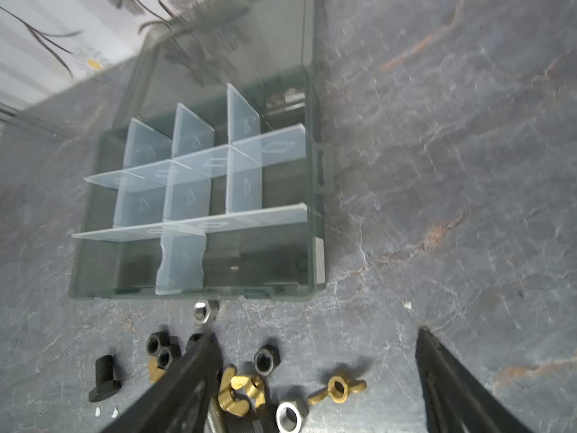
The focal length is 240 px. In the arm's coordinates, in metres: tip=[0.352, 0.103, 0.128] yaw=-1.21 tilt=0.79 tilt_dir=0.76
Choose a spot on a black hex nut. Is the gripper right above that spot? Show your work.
Black hex nut: at (267, 361)
Spot straight below the gripper: (371, 312)
Gap right in the image ≈ -0.100 m
Gap up in the image ≈ -0.046 m
Image right, in the arm's axes = (cos(yaw), sin(yaw)) = (cos(-1.21), sin(-1.21)) = (0.353, -0.936)
Image up, in the arm's axes = (-sin(yaw), cos(yaw)) = (0.936, 0.353)
Move = gap right · image right + gap up · image up = -0.100 · (0.353, -0.936) + (-0.046) · (0.936, 0.353) = (-0.078, 0.077) m
Target = tip + move = (0.352, 0.103) + (-0.078, 0.077) = (0.274, 0.180) m
Distance to move = √((-0.078)² + 0.077²) = 0.110 m
Lined up (within 0.02 m)? 0.110 ≥ 0.02, so no
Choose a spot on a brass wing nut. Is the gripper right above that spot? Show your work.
Brass wing nut: at (338, 388)
Spot straight below the gripper: (371, 312)
Gap right in the image ≈ -0.030 m
Gap up in the image ≈ -0.057 m
Image right, in the arm's axes = (cos(yaw), sin(yaw)) = (cos(-1.21), sin(-1.21)) = (0.353, -0.936)
Image up, in the arm's axes = (-sin(yaw), cos(yaw)) = (0.936, 0.353)
Move = gap right · image right + gap up · image up = -0.030 · (0.353, -0.936) + (-0.057) · (0.936, 0.353) = (-0.064, 0.008) m
Target = tip + move = (0.352, 0.103) + (-0.064, 0.008) = (0.288, 0.111) m
Distance to move = √((-0.064)² + 0.008²) = 0.064 m
Lined up (within 0.02 m)? 0.064 ≥ 0.02, so no
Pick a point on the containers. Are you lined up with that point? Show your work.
Containers: at (200, 195)
Spot straight below the gripper: (371, 312)
Gap right in the image ≈ -0.188 m
Gap up in the image ≈ 0.113 m
Image right, in the arm's axes = (cos(yaw), sin(yaw)) = (cos(-1.21), sin(-1.21)) = (0.353, -0.936)
Image up, in the arm's axes = (-sin(yaw), cos(yaw)) = (0.936, 0.353)
Move = gap right · image right + gap up · image up = -0.188 · (0.353, -0.936) + 0.113 · (0.936, 0.353) = (0.039, 0.216) m
Target = tip + move = (0.352, 0.103) + (0.039, 0.216) = (0.391, 0.319) m
Distance to move = √(0.039² + 0.216²) = 0.219 m
Lined up (within 0.02 m)? 0.219 ≥ 0.02, so no
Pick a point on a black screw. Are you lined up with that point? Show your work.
Black screw: at (104, 378)
Spot straight below the gripper: (371, 312)
Gap right in the image ≈ -0.304 m
Gap up in the image ≈ -0.081 m
Image right, in the arm's axes = (cos(yaw), sin(yaw)) = (cos(-1.21), sin(-1.21)) = (0.353, -0.936)
Image up, in the arm's axes = (-sin(yaw), cos(yaw)) = (0.936, 0.353)
Move = gap right · image right + gap up · image up = -0.304 · (0.353, -0.936) + (-0.081) · (0.936, 0.353) = (-0.183, 0.256) m
Target = tip + move = (0.352, 0.103) + (-0.183, 0.256) = (0.169, 0.359) m
Distance to move = √((-0.183)² + 0.256²) = 0.315 m
Lined up (within 0.02 m)? 0.315 ≥ 0.02, so no
